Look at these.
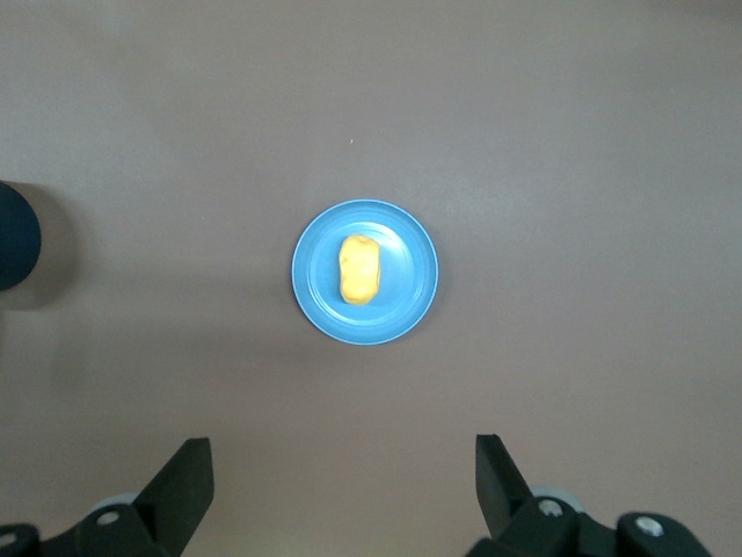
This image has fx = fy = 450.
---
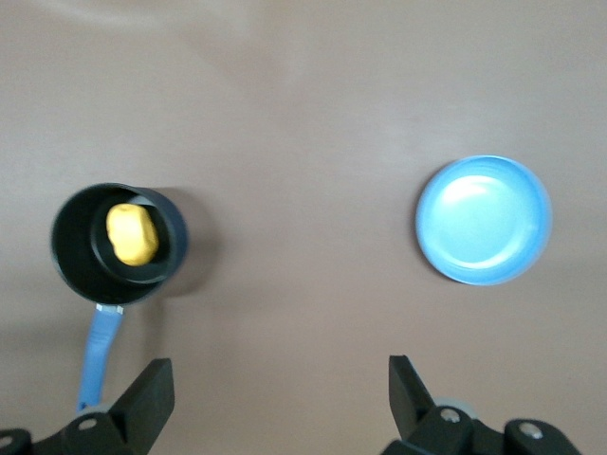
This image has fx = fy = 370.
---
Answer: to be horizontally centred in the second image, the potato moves right.
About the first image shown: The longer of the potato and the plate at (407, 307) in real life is the plate.
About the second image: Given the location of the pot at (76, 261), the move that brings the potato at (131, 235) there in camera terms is 0.09 meters to the left, 0.04 meters down and 0.01 meters forward.
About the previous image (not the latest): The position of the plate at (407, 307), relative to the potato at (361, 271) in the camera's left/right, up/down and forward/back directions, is 0.06 meters to the right, 0.05 meters down and 0.05 meters forward.
